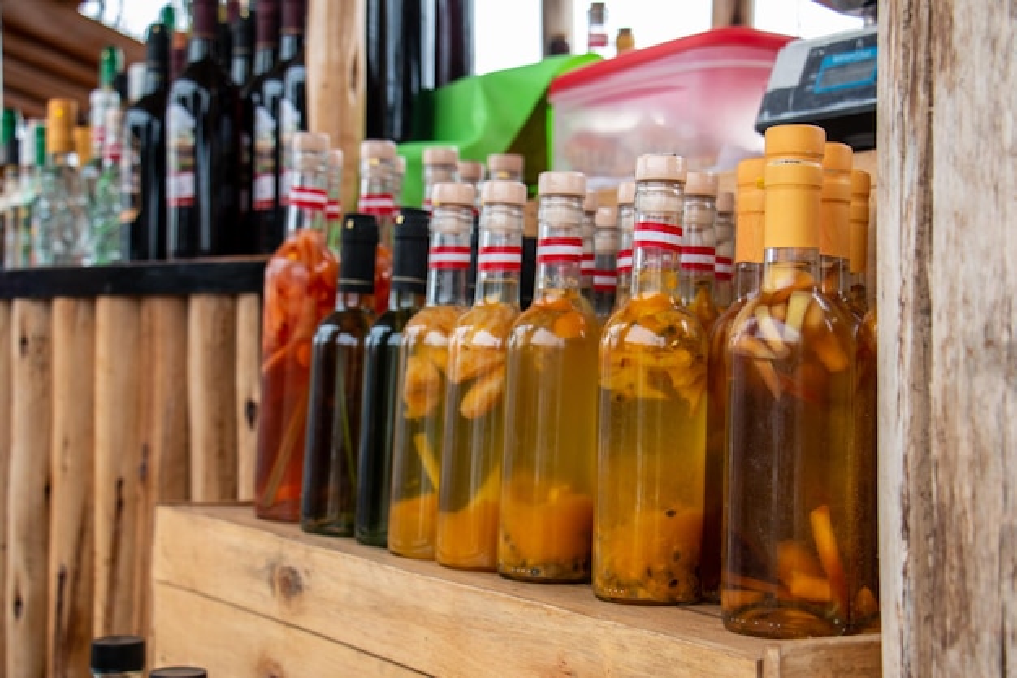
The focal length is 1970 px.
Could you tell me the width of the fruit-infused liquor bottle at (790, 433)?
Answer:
0.07 m
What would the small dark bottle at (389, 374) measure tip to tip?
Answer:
0.27 m
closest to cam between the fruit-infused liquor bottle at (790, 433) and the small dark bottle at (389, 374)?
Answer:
The fruit-infused liquor bottle
